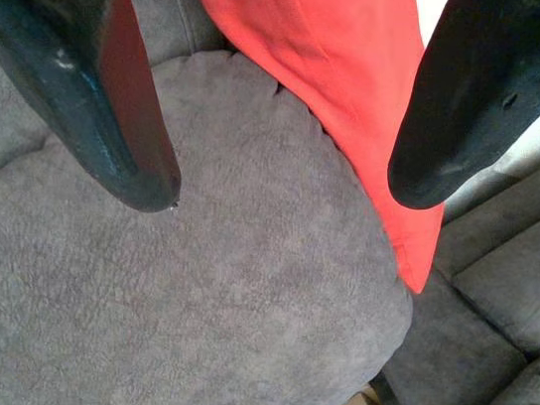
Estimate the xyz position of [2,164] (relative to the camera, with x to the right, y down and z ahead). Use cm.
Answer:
(-17.4, -2.5, 25.4)

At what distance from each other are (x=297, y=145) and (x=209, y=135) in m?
0.050

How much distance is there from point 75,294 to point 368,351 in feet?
0.632

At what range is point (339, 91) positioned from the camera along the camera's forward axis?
229 mm

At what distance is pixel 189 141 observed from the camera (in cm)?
21.8

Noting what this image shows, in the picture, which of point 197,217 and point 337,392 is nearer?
point 197,217

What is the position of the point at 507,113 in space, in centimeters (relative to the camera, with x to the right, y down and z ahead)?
(3.8, -1.4, 6.3)

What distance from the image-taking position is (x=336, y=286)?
237 mm

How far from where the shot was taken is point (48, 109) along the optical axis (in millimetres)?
59

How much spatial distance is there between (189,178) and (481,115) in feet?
0.550

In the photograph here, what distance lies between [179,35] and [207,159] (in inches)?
4.13

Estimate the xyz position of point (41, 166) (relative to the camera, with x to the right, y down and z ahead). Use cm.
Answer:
(-13.2, -2.1, 22.6)

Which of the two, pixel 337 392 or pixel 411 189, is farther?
pixel 337 392

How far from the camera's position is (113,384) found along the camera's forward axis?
0.215m

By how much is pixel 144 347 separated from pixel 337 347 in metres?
0.120

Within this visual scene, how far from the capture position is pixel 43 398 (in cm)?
21.2

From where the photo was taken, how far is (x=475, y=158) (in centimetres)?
7.3

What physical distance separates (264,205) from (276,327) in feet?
0.235

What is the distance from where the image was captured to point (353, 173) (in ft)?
0.859

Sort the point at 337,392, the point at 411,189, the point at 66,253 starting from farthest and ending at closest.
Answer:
1. the point at 337,392
2. the point at 66,253
3. the point at 411,189

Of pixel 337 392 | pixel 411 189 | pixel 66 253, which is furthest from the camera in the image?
pixel 337 392

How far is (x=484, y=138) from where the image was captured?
0.068 m

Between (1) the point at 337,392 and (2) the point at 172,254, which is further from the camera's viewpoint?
(1) the point at 337,392
